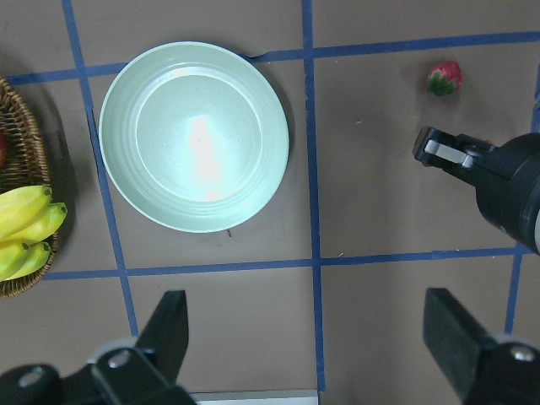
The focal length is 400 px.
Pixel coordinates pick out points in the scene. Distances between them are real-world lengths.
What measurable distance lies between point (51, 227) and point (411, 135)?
0.386m

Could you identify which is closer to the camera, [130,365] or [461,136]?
[130,365]

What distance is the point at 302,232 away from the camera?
46.3cm

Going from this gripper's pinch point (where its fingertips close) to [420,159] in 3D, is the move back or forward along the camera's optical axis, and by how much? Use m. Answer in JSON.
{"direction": "forward", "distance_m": 0.145}

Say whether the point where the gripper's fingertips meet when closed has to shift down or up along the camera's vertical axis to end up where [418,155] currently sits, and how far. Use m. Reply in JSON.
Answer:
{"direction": "up", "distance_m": 0.074}

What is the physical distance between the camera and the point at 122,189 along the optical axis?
0.426 meters

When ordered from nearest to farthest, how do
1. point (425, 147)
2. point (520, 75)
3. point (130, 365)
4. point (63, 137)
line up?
point (130, 365) → point (425, 147) → point (520, 75) → point (63, 137)

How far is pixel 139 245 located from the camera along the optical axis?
47.3 centimetres

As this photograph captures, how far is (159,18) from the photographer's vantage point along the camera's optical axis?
0.396 m

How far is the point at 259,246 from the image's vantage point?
47.0cm

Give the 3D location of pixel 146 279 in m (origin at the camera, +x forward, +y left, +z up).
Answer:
(0.487, 0.161, -0.097)

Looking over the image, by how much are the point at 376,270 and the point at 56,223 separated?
0.357 m

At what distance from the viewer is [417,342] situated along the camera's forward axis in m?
0.507

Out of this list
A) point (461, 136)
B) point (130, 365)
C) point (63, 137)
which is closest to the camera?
point (130, 365)

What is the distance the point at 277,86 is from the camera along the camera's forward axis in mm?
413

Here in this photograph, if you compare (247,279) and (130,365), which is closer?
(130,365)

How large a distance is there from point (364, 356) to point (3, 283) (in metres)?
0.449

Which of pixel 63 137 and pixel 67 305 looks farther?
pixel 67 305

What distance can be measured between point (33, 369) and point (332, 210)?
0.382 m

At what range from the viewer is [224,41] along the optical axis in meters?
0.401

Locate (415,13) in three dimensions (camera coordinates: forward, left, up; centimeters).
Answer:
(38.9, -13.7, 18.5)

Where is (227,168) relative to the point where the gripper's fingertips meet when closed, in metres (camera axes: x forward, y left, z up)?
(0.275, 0.066, 0.075)

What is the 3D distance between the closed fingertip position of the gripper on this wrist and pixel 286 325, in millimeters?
364

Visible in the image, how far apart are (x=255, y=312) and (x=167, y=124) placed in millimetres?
252

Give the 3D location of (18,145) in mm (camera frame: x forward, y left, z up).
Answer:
(428, 282, 61)

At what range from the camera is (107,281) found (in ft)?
1.605

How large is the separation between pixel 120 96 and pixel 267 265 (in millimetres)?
248
